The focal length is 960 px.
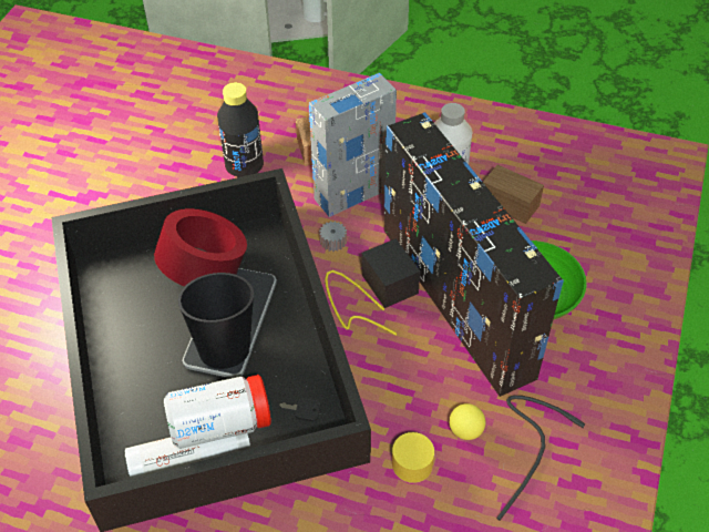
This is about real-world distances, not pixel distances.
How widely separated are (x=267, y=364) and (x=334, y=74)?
21.11 inches

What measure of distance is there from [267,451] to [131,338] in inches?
10.84

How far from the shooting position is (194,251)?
3.749 feet

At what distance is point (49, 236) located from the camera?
1281 millimetres

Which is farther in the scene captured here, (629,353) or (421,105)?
(421,105)

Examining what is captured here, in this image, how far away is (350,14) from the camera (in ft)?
7.69

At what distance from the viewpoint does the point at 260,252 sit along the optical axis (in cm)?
125.7

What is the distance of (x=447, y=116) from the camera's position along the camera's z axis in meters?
1.25

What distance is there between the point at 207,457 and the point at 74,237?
1.207 ft

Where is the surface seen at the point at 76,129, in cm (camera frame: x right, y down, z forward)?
(-41.0, -20.2, 141.3)

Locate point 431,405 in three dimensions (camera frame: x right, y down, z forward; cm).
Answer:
(8.9, 16.0, 111.4)

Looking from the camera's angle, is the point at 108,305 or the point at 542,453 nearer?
the point at 542,453

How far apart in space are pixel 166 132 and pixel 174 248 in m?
0.32

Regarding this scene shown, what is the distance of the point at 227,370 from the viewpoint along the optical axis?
44.57 inches

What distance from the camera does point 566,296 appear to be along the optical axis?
3.938 feet

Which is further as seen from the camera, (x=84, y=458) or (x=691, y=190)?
(x=691, y=190)

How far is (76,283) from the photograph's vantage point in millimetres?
1210
